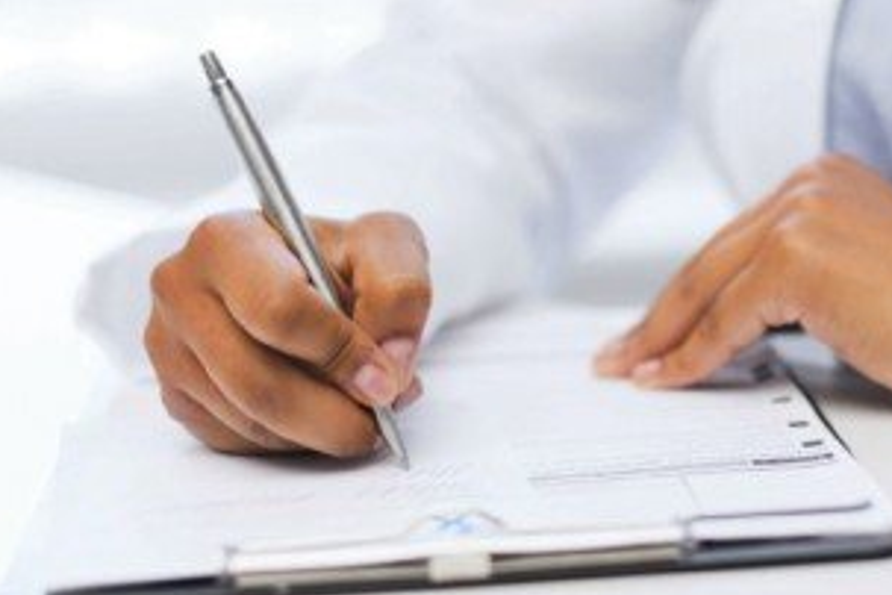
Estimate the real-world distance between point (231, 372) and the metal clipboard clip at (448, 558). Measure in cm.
About 12.7 centimetres
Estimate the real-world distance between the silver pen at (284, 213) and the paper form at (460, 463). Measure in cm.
About 9.5 centimetres
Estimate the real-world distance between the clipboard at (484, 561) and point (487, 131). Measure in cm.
About 45.4 centimetres
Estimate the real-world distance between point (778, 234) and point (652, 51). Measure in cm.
About 27.0 centimetres
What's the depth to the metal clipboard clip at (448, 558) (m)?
About 0.794 metres
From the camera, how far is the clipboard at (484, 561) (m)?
About 0.795 metres
